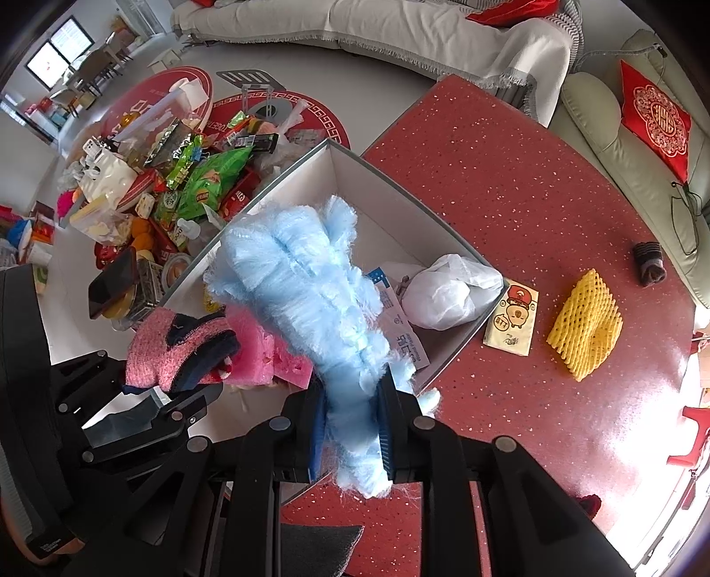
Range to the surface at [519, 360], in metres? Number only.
0.260
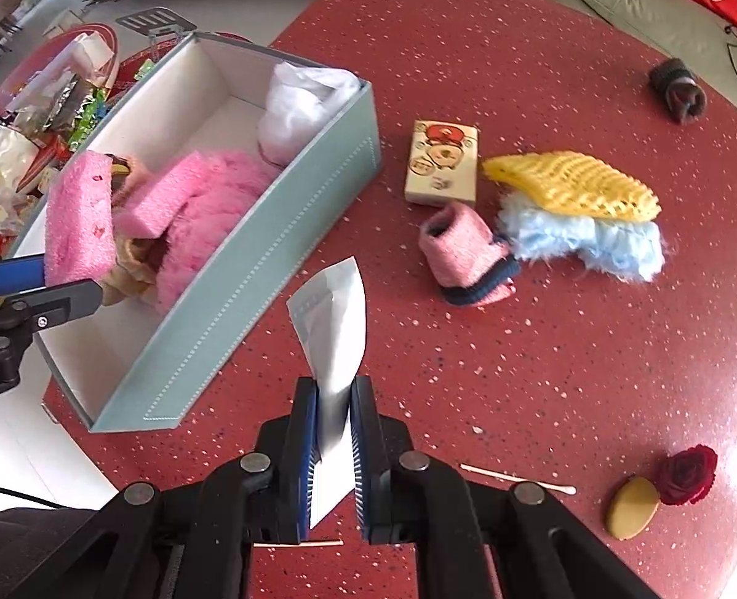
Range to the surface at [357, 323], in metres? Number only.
0.120
